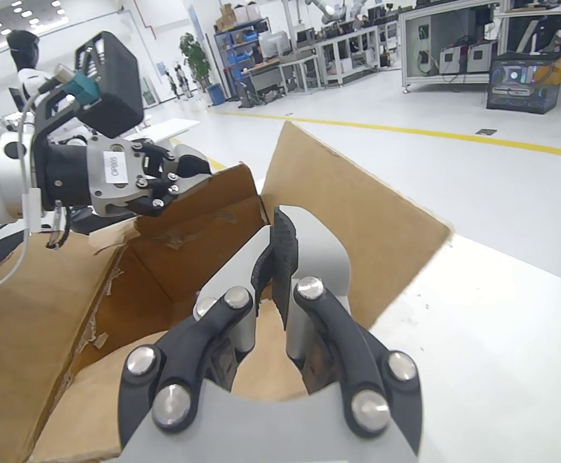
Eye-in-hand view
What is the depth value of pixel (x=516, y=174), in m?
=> Around 1.490 m
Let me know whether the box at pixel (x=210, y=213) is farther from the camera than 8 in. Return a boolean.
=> True
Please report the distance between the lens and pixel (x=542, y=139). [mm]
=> Around 1689 mm
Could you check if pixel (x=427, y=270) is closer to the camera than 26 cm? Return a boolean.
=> False
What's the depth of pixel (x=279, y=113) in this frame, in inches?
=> Around 163.1 in
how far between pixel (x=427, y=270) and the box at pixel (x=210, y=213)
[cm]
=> Around 34.9 cm
